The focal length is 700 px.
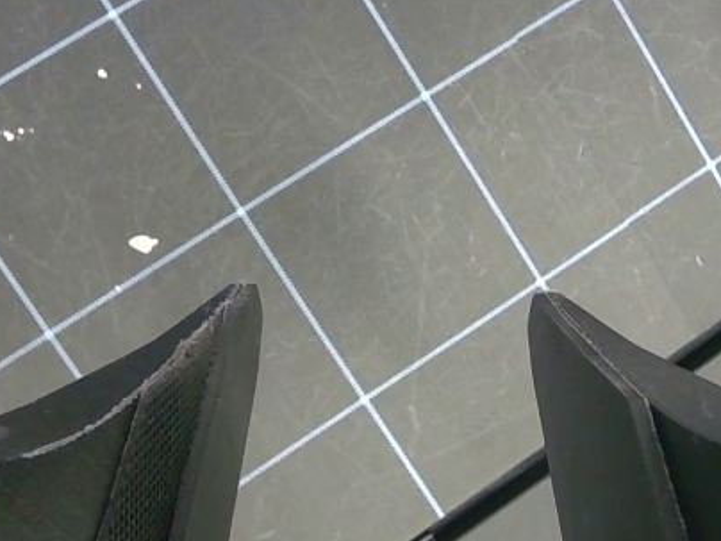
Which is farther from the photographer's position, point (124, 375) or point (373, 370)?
point (373, 370)

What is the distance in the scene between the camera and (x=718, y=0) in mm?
337

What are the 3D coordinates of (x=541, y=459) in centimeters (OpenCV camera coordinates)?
(9.2, 9.5, 35.6)

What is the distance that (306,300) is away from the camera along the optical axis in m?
0.341

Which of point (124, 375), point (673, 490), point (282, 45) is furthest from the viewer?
point (282, 45)

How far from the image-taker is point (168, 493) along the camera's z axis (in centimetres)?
9.5

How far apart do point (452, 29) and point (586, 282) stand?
143 millimetres

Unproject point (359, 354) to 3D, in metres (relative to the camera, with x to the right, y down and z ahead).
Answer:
(0.000, 0.040, 0.345)

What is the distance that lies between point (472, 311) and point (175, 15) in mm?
199

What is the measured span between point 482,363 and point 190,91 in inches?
7.56

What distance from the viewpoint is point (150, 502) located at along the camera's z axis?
88 millimetres

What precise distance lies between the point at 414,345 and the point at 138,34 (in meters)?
0.196

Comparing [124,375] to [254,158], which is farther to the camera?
[254,158]

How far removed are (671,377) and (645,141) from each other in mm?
283

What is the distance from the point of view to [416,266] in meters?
0.342

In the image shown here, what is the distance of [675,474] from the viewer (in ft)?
0.235

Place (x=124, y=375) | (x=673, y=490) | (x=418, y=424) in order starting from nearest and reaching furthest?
(x=673, y=490) → (x=124, y=375) → (x=418, y=424)

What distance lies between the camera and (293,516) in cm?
35.1

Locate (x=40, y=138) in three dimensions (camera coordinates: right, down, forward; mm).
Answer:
(-146, -61, 326)

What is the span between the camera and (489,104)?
336mm

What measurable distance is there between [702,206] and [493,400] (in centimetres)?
14.7

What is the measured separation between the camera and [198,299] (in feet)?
1.109
